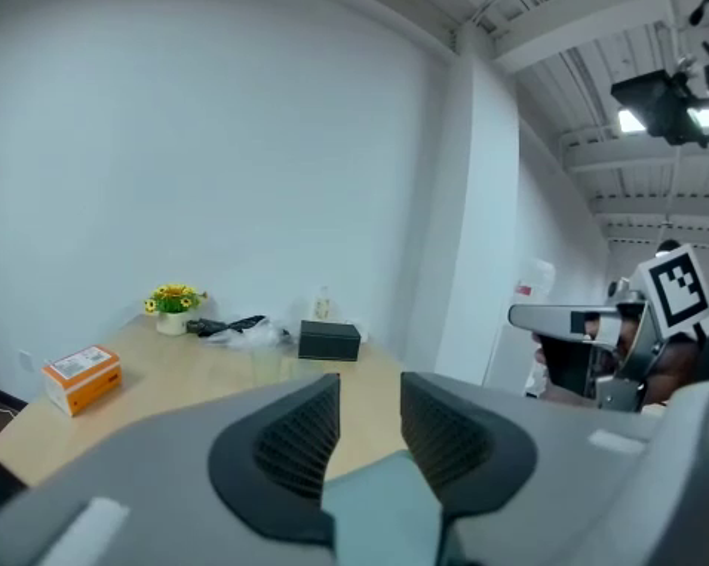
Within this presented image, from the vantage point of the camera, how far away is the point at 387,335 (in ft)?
4.04

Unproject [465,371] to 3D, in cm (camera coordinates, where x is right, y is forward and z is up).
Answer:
(66.0, 121.7, -54.6)

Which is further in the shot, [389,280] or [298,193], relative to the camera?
[389,280]

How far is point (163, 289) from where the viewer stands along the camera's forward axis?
62.3 centimetres

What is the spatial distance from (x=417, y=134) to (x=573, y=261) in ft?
10.12

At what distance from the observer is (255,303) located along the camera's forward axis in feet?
3.02

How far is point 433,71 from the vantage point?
3.491 ft

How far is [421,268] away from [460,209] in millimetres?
395

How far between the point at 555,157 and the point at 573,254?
4.573ft

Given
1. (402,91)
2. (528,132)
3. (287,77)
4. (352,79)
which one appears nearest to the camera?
(287,77)

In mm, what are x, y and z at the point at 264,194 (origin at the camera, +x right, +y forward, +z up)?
(-379, 862, 364)

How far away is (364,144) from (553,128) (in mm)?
2747

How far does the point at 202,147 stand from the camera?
0.72 meters

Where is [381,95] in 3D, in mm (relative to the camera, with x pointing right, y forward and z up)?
(134, 967, 1013)

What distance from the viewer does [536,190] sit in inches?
66.55

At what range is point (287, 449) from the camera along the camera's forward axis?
0.07 m

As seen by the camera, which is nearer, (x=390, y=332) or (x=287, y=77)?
(x=287, y=77)

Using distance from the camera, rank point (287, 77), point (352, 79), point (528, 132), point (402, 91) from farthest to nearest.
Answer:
point (528, 132)
point (402, 91)
point (352, 79)
point (287, 77)

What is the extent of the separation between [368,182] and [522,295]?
52.67 inches

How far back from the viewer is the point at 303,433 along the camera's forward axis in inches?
3.31

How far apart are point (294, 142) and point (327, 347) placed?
33.74 inches

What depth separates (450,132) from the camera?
1103mm

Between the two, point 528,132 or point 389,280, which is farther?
point 528,132
